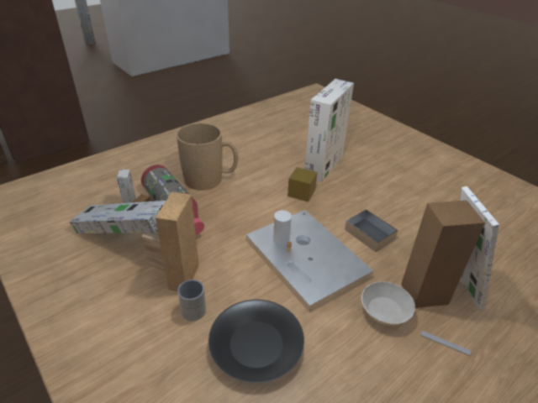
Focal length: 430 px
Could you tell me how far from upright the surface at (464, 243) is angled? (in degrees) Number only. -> 0
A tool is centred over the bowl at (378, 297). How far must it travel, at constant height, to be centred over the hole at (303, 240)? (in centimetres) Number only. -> 20.1
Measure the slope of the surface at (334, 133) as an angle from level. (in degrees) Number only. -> 90
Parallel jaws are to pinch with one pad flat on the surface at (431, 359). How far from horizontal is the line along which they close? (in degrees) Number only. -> 90
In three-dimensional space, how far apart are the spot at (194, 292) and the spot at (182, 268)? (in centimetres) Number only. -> 4.7
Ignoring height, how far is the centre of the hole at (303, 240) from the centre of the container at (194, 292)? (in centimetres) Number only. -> 24.7
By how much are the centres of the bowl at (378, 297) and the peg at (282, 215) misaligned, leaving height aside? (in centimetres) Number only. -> 22.9
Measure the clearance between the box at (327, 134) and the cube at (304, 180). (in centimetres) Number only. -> 3.4
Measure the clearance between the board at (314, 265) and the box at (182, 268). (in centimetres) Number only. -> 10.8
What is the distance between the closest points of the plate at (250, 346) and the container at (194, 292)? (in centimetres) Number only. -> 3.0
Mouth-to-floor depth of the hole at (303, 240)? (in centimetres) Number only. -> 1.4
